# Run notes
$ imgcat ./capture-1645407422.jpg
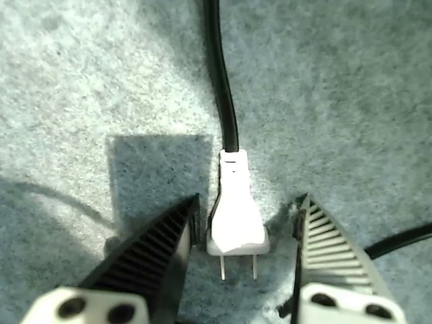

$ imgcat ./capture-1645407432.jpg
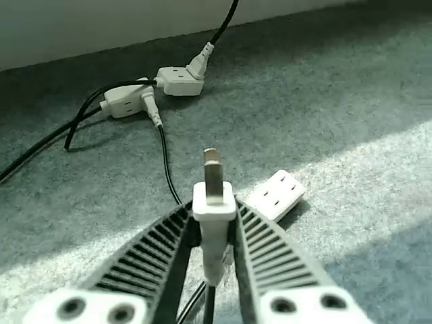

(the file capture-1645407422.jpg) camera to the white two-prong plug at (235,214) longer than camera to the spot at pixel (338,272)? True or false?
true
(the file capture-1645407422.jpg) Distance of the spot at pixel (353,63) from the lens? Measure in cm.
10 centimetres
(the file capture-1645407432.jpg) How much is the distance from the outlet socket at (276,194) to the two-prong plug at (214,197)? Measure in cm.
16 centimetres
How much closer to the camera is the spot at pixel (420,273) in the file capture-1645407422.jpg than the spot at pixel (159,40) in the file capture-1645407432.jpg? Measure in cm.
29 centimetres
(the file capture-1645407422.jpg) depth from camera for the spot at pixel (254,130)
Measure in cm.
11 centimetres
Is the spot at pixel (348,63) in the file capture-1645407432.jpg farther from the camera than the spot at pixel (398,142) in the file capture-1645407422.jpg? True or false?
true
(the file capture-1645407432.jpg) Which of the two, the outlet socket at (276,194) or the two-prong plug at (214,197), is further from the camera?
the outlet socket
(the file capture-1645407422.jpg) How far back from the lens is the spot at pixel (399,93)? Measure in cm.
10 centimetres
